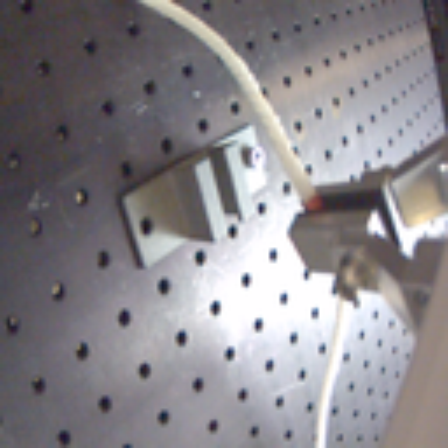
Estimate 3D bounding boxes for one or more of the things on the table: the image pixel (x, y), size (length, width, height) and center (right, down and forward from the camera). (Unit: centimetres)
- silver metal bracket: [194, 197], [8.8, 3.1, 2.8], [-0.5, -1.3, 18.8] cm

